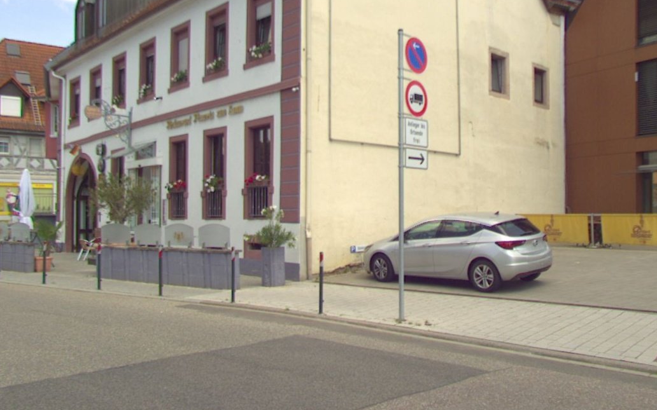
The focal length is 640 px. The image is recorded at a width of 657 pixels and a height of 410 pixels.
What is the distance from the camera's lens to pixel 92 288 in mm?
13667

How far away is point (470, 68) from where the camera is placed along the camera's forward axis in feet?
63.1

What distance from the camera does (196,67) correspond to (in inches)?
729

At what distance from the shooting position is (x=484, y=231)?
12.1 meters

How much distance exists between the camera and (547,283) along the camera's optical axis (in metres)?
12.0

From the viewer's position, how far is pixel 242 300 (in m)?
11.4

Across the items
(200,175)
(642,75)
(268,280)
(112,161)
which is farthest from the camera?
(112,161)

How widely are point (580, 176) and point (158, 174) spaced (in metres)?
14.6

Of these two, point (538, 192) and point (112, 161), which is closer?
point (538, 192)

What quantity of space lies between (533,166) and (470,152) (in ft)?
11.6

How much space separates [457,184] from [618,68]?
7.55 m

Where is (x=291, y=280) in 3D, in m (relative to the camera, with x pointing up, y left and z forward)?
(-1.60, 0.81, 13.83)

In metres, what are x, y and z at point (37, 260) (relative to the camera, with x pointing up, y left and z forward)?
(-1.51, 8.18, 18.17)

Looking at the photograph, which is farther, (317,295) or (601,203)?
(601,203)

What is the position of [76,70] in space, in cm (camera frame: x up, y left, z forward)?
(533, 1030, 2625)

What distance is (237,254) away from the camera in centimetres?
1353

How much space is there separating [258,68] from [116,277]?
6.08m

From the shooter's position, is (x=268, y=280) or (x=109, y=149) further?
(x=109, y=149)

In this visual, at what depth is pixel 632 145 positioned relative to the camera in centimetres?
2072

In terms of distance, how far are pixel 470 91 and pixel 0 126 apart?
36.8 metres

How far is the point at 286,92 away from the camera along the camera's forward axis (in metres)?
15.2

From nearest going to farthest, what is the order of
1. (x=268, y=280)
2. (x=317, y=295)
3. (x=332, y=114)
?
1. (x=317, y=295)
2. (x=268, y=280)
3. (x=332, y=114)

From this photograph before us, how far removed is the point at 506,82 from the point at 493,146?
2.32 metres
